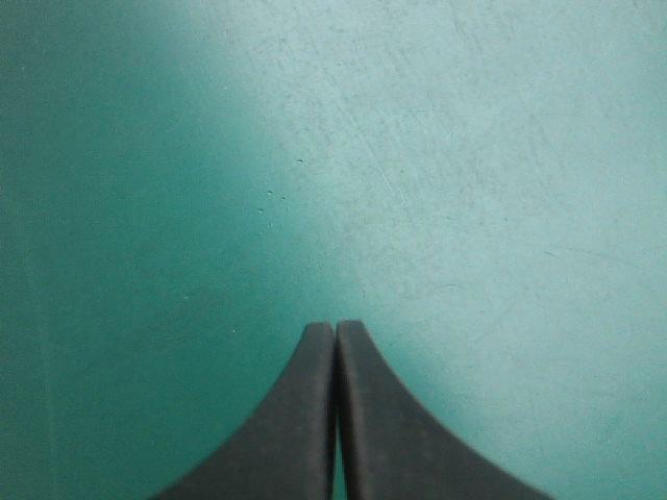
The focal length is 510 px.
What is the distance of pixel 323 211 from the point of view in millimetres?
325

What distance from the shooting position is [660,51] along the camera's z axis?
0.320m

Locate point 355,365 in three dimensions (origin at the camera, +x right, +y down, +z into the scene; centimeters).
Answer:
(0.5, 2.6, 9.4)

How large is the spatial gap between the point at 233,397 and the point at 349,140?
174 millimetres

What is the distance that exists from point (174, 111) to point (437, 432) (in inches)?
12.72

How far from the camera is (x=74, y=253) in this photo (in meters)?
0.339

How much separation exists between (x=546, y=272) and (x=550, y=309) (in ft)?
0.070

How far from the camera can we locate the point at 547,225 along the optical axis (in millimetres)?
306

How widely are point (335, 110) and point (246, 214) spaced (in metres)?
0.090

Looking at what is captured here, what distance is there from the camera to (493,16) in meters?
0.341

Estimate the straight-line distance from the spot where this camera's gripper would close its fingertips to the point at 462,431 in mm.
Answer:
198

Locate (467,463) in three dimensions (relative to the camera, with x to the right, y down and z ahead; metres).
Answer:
(0.017, 0.030, 0.065)

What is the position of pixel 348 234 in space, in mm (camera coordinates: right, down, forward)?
(12, 7, 320)

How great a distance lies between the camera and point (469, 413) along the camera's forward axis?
28.7 cm

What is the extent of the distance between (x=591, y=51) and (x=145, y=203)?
0.301 metres

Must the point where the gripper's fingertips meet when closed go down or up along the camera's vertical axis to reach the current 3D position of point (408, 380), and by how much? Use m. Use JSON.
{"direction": "down", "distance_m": 0.058}

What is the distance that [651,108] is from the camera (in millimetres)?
313

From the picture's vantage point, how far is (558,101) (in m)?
0.322

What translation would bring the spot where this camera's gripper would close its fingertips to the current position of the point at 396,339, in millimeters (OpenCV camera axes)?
(38, 36, 181)

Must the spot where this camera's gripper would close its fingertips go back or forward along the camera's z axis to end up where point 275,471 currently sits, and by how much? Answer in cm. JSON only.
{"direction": "back", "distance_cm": 5.6}

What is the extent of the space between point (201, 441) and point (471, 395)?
15.6 centimetres

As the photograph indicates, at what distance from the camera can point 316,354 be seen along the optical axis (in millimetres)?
98
